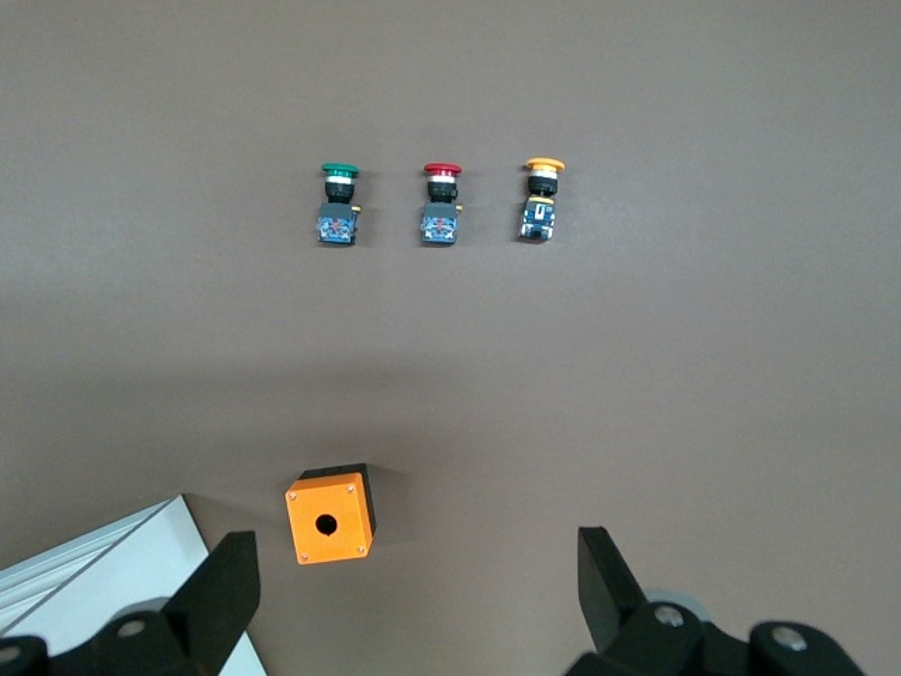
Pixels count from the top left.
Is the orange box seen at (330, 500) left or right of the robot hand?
The orange box seen at (330, 500)? left.
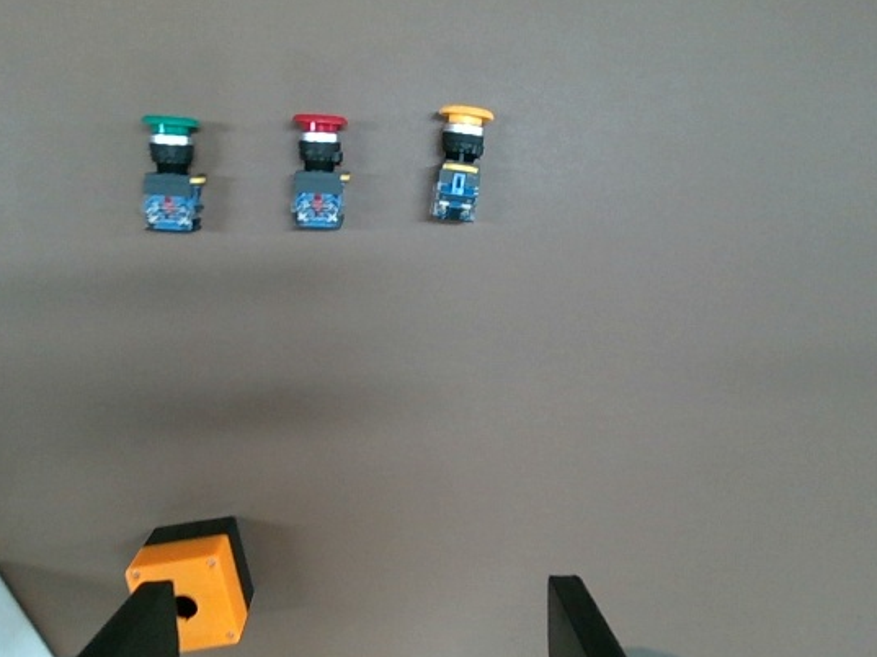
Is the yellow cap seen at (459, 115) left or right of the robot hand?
The yellow cap seen at (459, 115)? right.
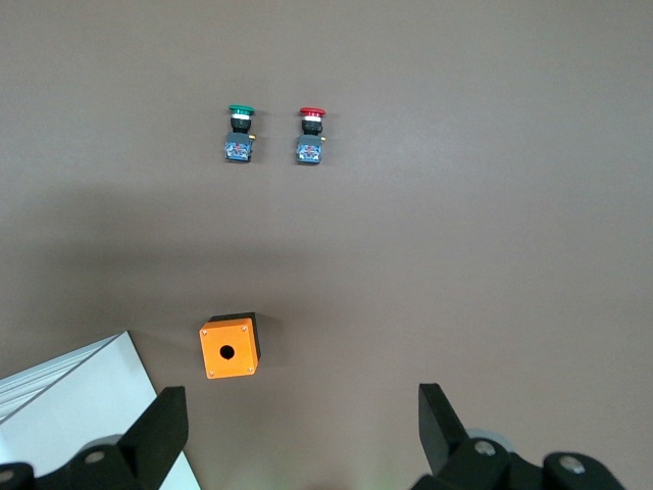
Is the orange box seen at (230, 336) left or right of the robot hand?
The orange box seen at (230, 336)? left.
